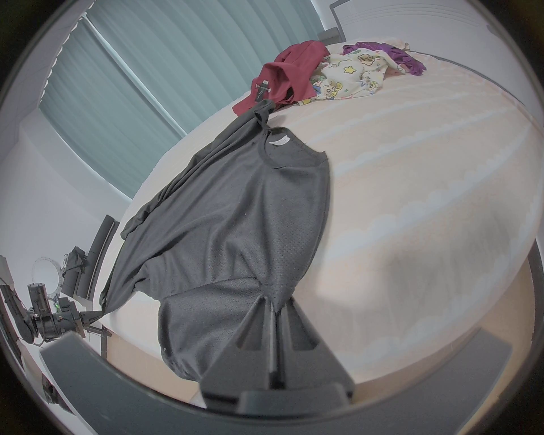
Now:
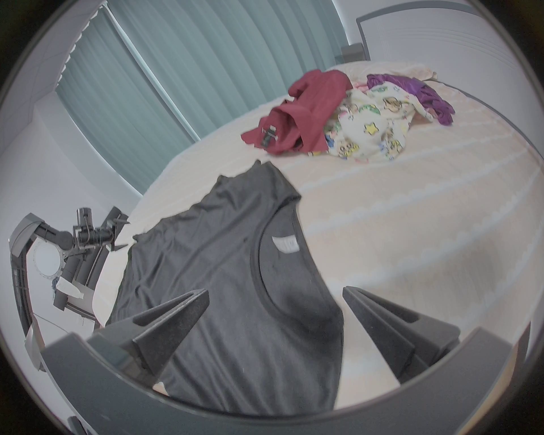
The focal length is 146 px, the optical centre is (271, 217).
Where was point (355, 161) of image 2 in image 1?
[341, 98]
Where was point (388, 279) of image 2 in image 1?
[396, 150]
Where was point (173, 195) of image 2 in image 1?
[168, 176]
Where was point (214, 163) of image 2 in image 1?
[208, 139]
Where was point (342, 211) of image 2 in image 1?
[339, 124]
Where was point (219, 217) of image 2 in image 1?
[221, 162]
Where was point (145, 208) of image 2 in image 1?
[140, 200]
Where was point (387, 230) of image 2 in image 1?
[381, 126]
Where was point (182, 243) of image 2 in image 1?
[184, 196]
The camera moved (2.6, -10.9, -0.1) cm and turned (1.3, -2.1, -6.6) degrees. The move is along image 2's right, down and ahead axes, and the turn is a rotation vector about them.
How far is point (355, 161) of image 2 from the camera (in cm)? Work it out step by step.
Match in image 1: (341, 98)
Lens distortion: too large to triangulate
Depth ~ 21.5 cm
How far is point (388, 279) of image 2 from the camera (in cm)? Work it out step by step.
Match in image 1: (396, 150)
Lens distortion: too large to triangulate
Depth ~ 11.0 cm
